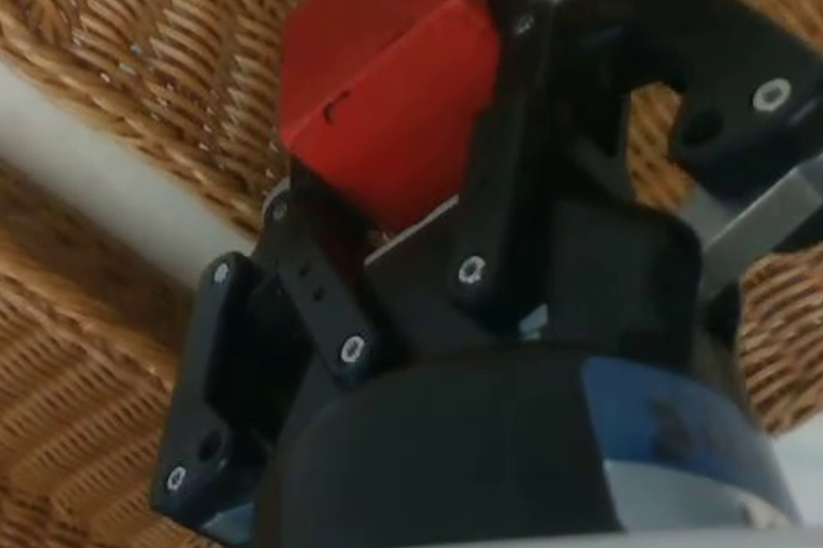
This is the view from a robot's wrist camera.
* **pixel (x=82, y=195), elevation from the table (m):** 0.000
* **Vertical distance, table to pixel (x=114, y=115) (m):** 0.064
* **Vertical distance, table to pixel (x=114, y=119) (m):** 0.064
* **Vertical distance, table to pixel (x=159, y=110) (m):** 0.056
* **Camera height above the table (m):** 0.283
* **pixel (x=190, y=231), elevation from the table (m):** 0.000
